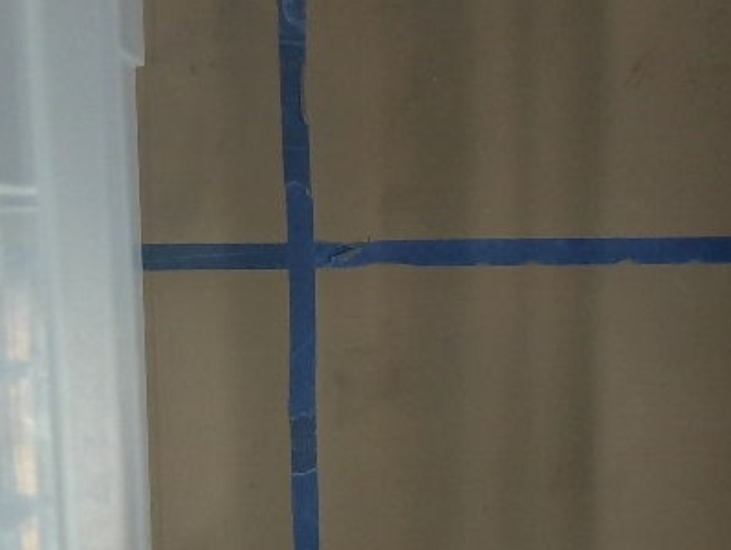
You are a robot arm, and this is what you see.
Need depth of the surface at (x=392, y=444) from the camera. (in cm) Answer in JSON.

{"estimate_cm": 32.8}

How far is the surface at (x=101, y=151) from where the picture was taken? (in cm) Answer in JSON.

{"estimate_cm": 16.3}

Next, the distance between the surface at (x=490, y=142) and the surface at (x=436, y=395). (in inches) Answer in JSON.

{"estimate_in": 3.8}

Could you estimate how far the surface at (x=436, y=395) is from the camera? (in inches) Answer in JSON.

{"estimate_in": 12.8}

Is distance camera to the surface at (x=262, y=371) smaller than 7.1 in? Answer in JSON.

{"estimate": false}

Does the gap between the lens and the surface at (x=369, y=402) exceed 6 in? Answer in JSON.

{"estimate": true}

